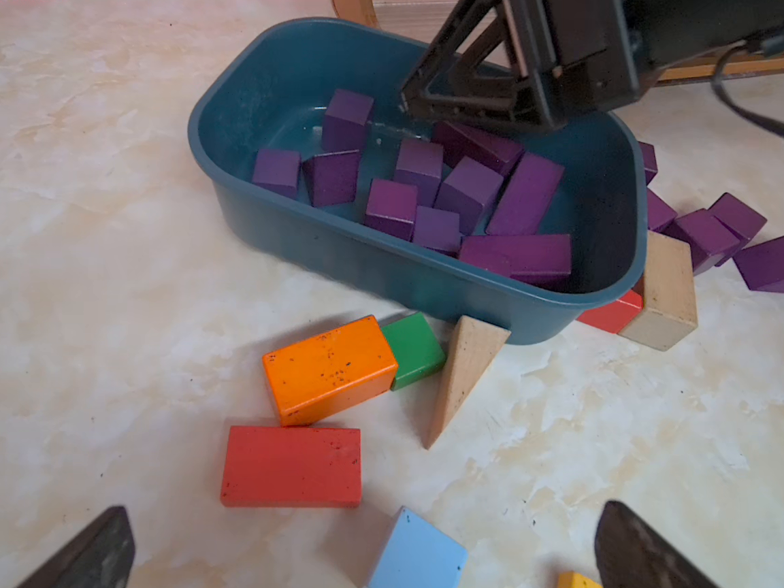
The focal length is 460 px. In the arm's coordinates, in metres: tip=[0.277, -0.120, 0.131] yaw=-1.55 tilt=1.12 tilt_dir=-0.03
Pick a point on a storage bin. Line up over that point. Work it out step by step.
Storage bin: at (420, 284)
Where the gripper would land: (330, 578)
Error right in the picture ~ 0.039 m
Error up in the picture ~ 0.117 m
Picture right, in the arm's axes = (cos(yaw), sin(yaw)) = (cos(-1.55), sin(-1.55)) = (0.021, -1.000)
Picture up, in the arm's axes = (-sin(yaw), cos(yaw)) = (1.000, 0.021)
Move = error right * picture right + error up * picture up = 0.039 * (0.021, -1.000) + 0.117 * (1.000, 0.021) = (0.118, -0.037) m
New position = tip + move = (0.277, -0.120) + (0.118, -0.037) = (0.395, -0.157) m
Length of the move = sqrt(0.118**2 + (-0.037)**2) = 0.124 m
Already lined up (within 0.02 m)? 0.124 >= 0.02, so no
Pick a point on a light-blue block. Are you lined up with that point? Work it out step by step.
Light-blue block: at (417, 573)
Where the gripper would land: (330, 578)
Error right in the picture ~ 0.031 m
Error up in the picture ~ 0.000 m
Picture right, in the arm's axes = (cos(yaw), sin(yaw)) = (cos(-1.55), sin(-1.55)) = (0.021, -1.000)
Picture up, in the arm's axes = (-sin(yaw), cos(yaw)) = (1.000, 0.021)
Move = error right * picture right + error up * picture up = 0.031 * (0.021, -1.000) + 0.000 * (1.000, 0.021) = (0.001, -0.031) m
New position = tip + move = (0.277, -0.120) + (0.001, -0.031) = (0.278, -0.151) m
Length of the move = sqrt(0.001**2 + (-0.031)**2) = 0.031 m
Lined up (within 0.02 m)? 0.031 >= 0.02, so no
